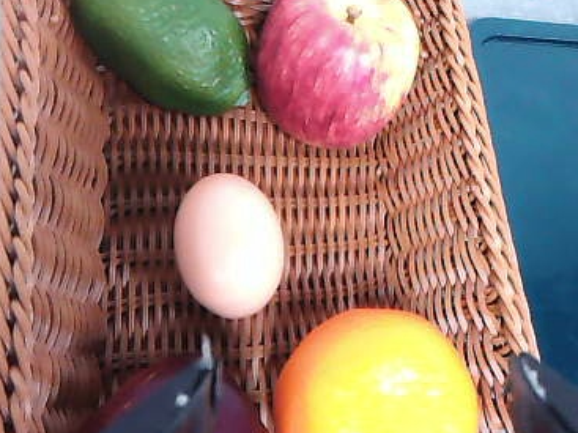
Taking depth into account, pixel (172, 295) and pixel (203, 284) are 0.033 metres apart.
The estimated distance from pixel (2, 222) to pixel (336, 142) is 0.140 metres.
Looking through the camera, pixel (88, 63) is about 0.326 metres away.
